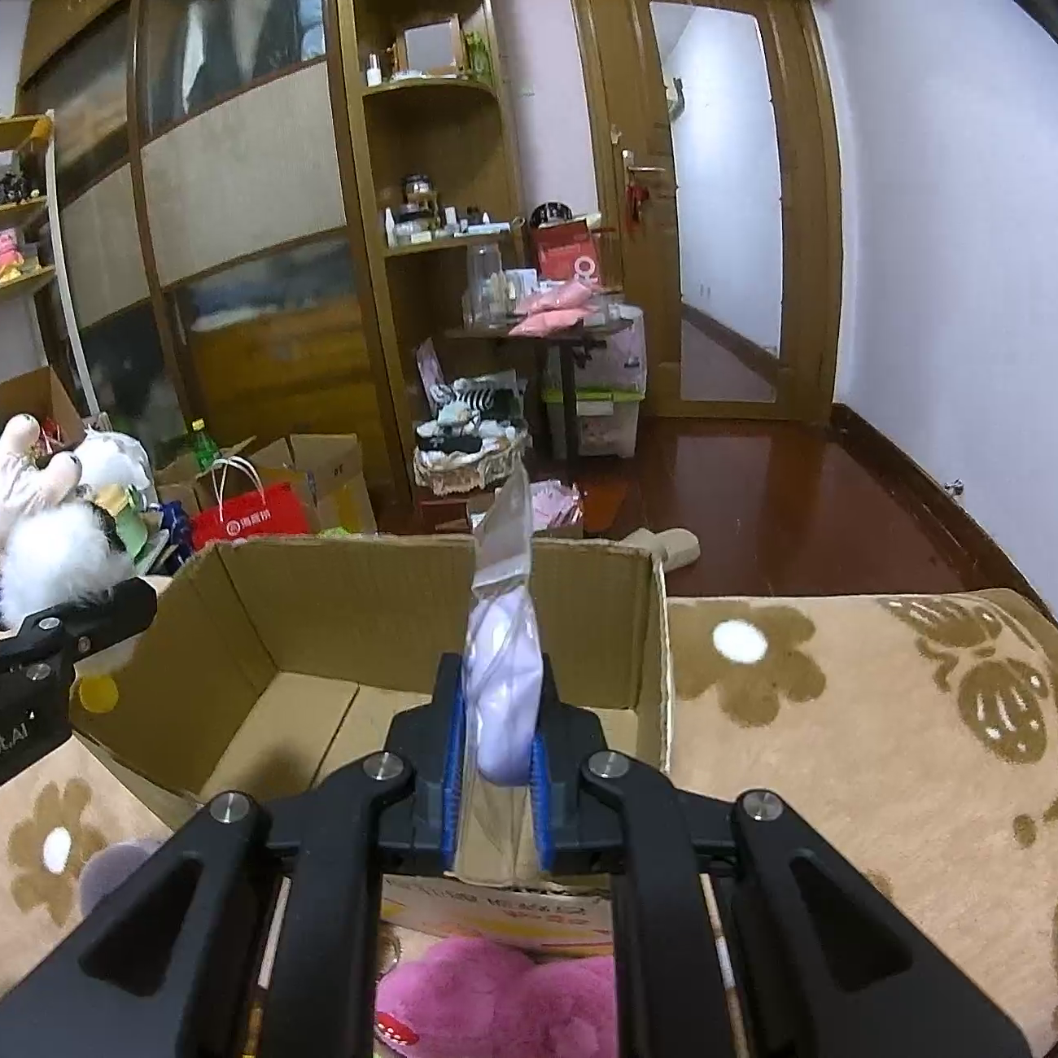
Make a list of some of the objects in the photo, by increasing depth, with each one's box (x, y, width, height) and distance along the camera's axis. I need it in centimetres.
- open cardboard box: [72, 536, 600, 414], 30.5 cm
- red paper bag: [191, 457, 119, 93], 91.2 cm
- pink plastic bag: [517, 279, 82, 36], 91.4 cm
- pink plastic bag: [509, 308, 79, 29], 92.8 cm
- beige slipper: [620, 528, 81, 45], 101.3 cm
- green bottle: [191, 419, 29, 52], 108.4 cm
- wicker basket: [413, 431, 115, 65], 119.4 cm
- red paper bag: [532, 220, 68, 62], 135.0 cm
- clear plastic storage bin: [544, 390, 99, 70], 141.7 cm

